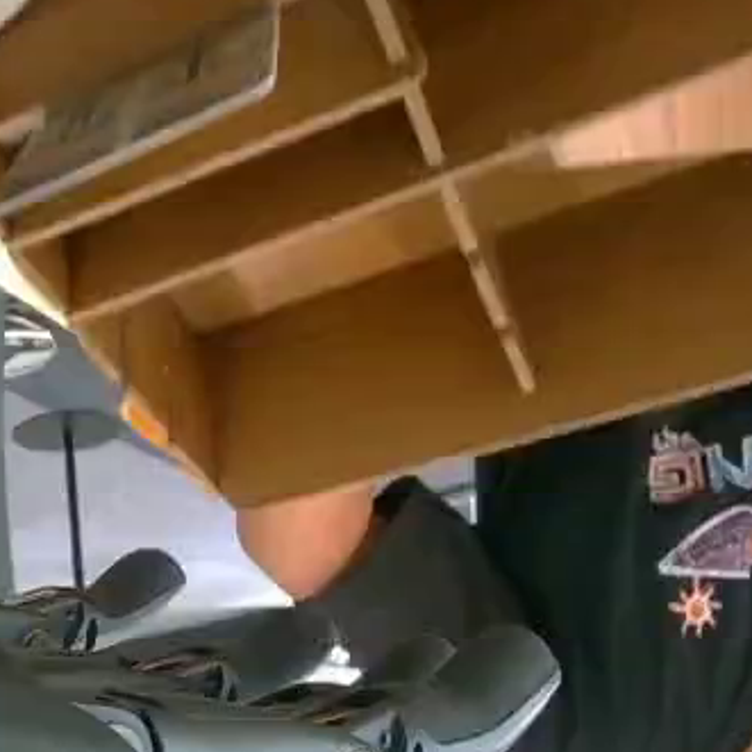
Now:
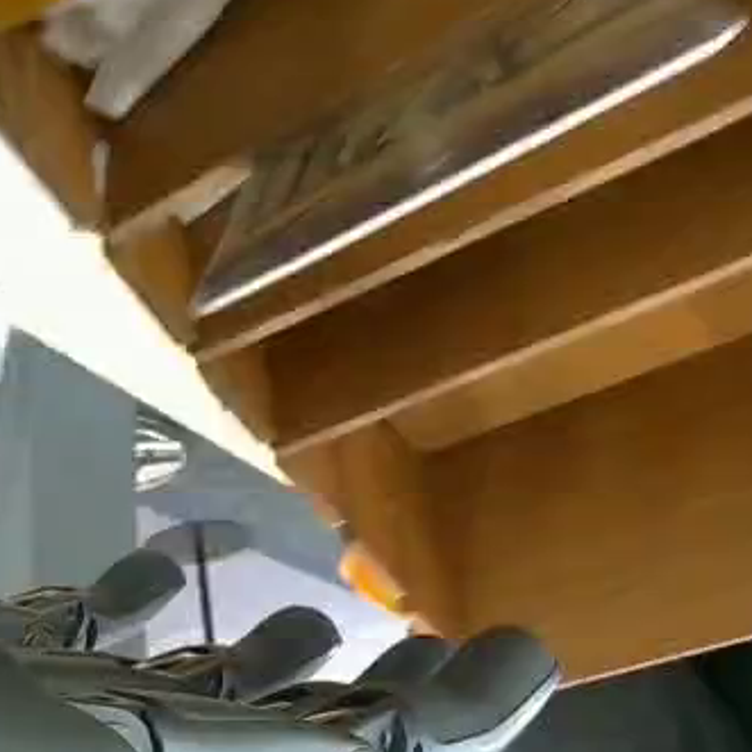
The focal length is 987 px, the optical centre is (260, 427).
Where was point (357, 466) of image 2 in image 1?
[140, 334]
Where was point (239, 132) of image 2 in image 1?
[35, 90]
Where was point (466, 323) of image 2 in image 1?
[203, 233]
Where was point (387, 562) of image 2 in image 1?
[156, 406]
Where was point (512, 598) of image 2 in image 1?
[254, 440]
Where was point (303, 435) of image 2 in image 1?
[87, 306]
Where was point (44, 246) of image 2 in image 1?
out of view
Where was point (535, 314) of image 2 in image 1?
[246, 229]
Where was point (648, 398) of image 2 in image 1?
[362, 297]
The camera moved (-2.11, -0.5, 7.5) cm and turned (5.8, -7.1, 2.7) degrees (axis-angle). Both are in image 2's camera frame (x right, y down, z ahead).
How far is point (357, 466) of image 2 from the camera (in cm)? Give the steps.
Same point in image 1: (140, 334)
Lens distortion: small
Without the rotation = (140, 334) rotated by (-5.8, 7.1, -2.7) degrees = (261, 437)
Disparity in x = 261 - 357 = -96 px
Pixels from centre = 261 - 260 = 1 px
Depth = (focal length × move right - pixels from centre × move ahead) / disparity = (987 × (-2.11) - 1 × 7.5) / (-96) = (-2082.57 - 7.5) / (-96) = -2090.07 / (-96) = 21.8 cm
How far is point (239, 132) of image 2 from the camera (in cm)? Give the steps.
Same point in image 1: (35, 90)
Lens distortion: small
Without the rotation = (35, 90) rotated by (-5.8, 7.1, -2.7) degrees = (153, 211)
Disparity in x = 153 - 239 = -86 px
Pixels from centre = 153 - 260 = -107 px
Depth = (focal length × move right - pixels from centre × move ahead) / disparity = (987 × (-2.11) - (-107) × 7.5) / (-86) = (-2082.57 - (-802.5)) / (-86) = -1280.07 / (-86) = 14.9 cm
